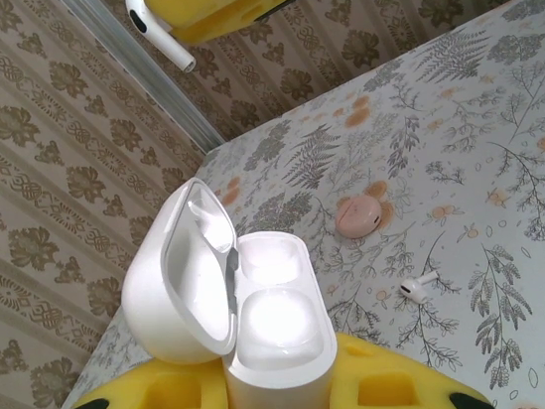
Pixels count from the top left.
<question>Guess how far the spot at pixel x=32, y=149 is from the lens.</question>
<answer>approximately 60.6 cm</answer>
<question>Give me the depth of the spot at pixel x=460, y=181.</question>
<answer>approximately 36.0 cm</answer>
<question>Which is more close to camera, the spot at pixel x=176, y=236 or the spot at pixel x=107, y=37?</question>
<answer>the spot at pixel x=176, y=236</answer>
<question>distance camera the spot at pixel x=389, y=249</question>
<answer>approximately 35.6 cm</answer>
<question>Distance of the spot at pixel x=255, y=317 from camera < 3 cm? Return a boolean.</question>
<answer>false</answer>
<question>What distance is the spot at pixel x=511, y=189 from the camera at?</question>
<answer>approximately 31.9 cm</answer>
<question>What's the 3D distance the spot at pixel x=511, y=189 to the spot at pixel x=32, y=149?</question>
<answer>approximately 64.9 cm</answer>
